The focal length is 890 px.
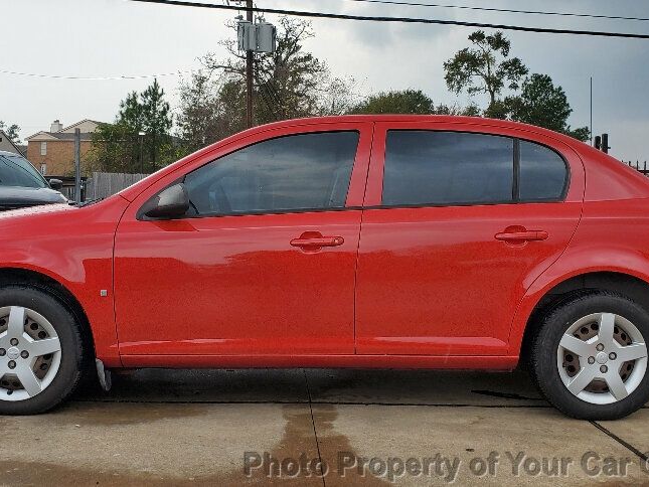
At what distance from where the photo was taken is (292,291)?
4.50 meters

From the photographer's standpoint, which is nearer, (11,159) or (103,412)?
(103,412)

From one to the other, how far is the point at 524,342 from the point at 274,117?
3840 cm

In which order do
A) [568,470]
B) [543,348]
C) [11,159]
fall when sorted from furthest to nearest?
[11,159] → [543,348] → [568,470]

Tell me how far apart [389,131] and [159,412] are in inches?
76.7

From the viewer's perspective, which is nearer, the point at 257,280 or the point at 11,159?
the point at 257,280

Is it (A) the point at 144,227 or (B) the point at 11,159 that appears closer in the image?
(A) the point at 144,227

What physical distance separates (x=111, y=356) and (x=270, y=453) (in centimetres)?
110

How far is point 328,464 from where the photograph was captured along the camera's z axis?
12.6 feet

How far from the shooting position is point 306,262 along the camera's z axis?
4491mm

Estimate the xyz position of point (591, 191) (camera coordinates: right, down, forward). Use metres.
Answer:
(1.39, -0.27, 4.65)

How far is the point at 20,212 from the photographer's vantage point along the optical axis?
481 centimetres

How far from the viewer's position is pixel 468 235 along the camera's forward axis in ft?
14.8

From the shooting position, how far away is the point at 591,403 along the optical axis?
181 inches

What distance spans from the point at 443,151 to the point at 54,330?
2.23 m

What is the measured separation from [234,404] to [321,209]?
122 centimetres

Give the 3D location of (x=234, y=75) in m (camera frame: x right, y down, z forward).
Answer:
(-4.63, -8.65, 45.60)

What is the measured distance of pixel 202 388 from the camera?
5.32m

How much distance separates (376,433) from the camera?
4.34m

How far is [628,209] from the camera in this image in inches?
181

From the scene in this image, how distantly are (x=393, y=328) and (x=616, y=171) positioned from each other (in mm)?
1452

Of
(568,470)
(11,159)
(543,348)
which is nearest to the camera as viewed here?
(568,470)

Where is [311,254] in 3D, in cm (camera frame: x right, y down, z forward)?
(-7, 5, 449)
